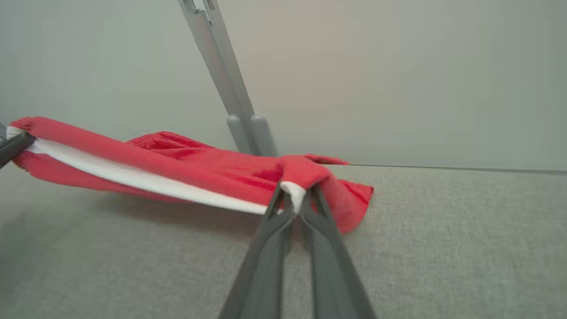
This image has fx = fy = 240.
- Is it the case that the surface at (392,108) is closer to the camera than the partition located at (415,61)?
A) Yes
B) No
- B
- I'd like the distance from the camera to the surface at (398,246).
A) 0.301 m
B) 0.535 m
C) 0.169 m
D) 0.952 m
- C
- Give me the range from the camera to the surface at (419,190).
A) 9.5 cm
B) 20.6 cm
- B
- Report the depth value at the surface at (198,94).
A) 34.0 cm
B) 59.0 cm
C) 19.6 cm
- B
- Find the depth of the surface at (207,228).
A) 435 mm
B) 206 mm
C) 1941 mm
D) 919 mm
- B
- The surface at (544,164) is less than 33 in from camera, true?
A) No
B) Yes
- B
